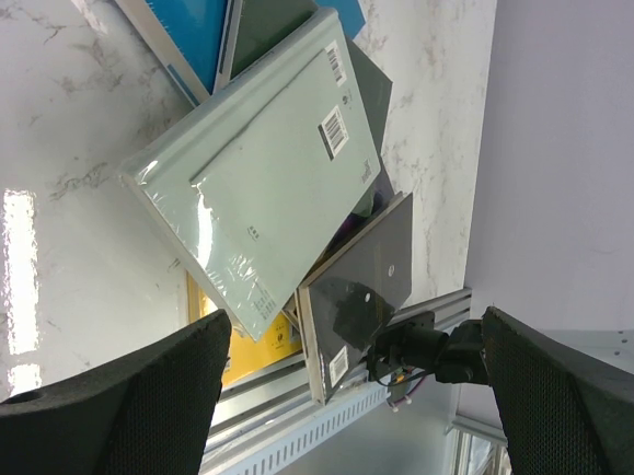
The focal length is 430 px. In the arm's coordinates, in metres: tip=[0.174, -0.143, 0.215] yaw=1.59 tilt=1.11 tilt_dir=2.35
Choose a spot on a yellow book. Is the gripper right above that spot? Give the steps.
Yellow book: pixel (249, 356)
Going straight down, the gripper lands at: (73, 253)
Error right in the picture ≈ 0.125 m
Error up in the picture ≈ -0.113 m
Picture right, in the arm's axes = (cos(yaw), sin(yaw)) = (cos(1.59), sin(1.59)) = (-0.019, 1.000)
Picture up, in the arm's axes = (-sin(yaw), cos(yaw)) = (-1.000, -0.019)
Move = error right · picture right + error up · picture up = 0.125 · (-0.019, 1.000) + (-0.113) · (-1.000, -0.019) = (0.111, 0.127) m
Goal = tip + move = (0.174, -0.143) + (0.111, 0.127) = (0.285, -0.016) m
Length of the move = √(0.111² + 0.127²) = 0.169 m
Lined up (within 0.02 m)? 0.169 ≥ 0.02, so no
